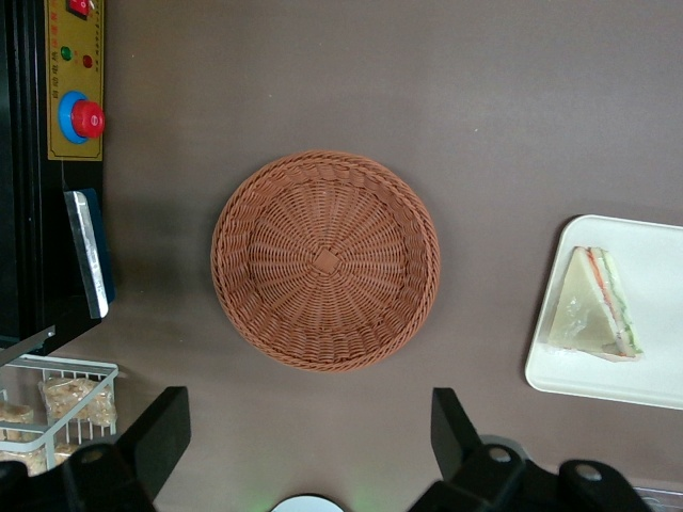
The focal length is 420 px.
To slide the tray seen at 646,250 to the nearest side edge of the photo, which way should it move, left or right?
Right
Starting from the middle of the photo, should the arm slide right or left to touch the sandwich?
Right
